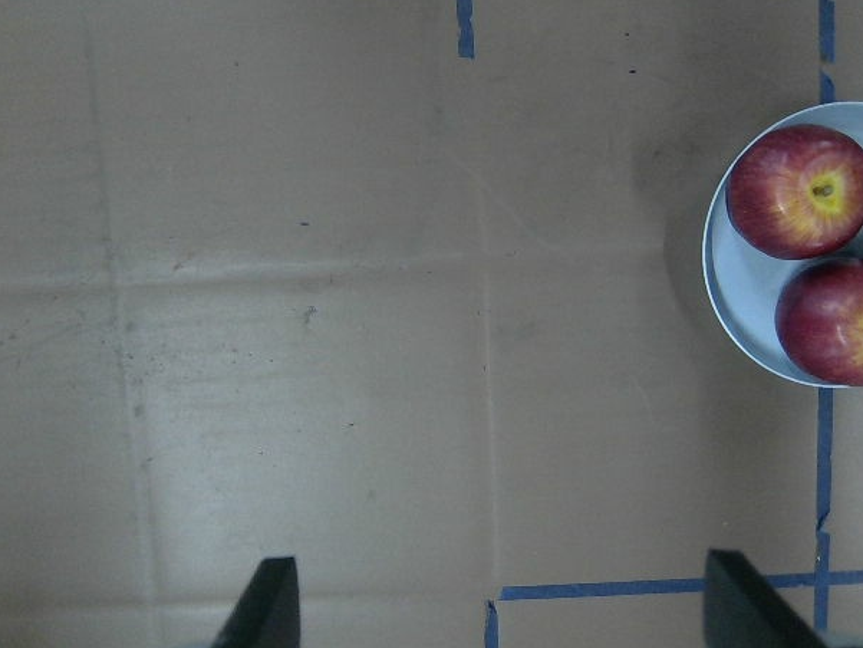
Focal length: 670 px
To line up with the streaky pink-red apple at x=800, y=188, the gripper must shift right.
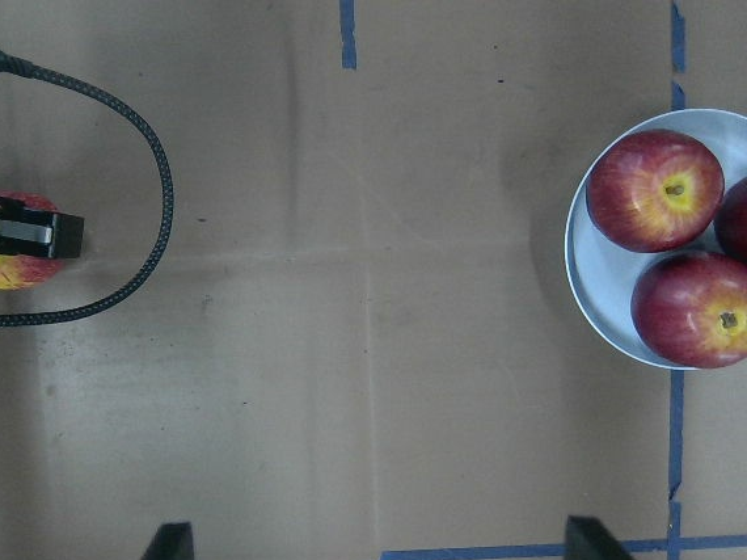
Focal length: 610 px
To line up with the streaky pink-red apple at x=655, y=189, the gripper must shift right.
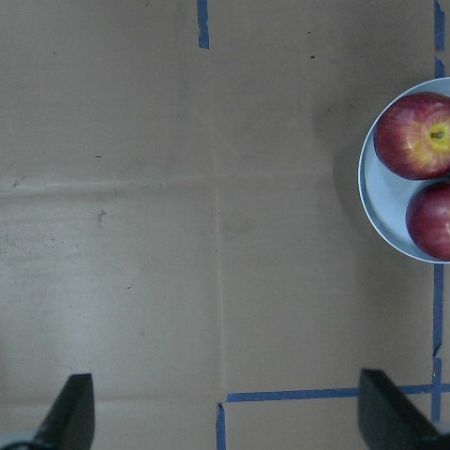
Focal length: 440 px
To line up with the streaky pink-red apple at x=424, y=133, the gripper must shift right.
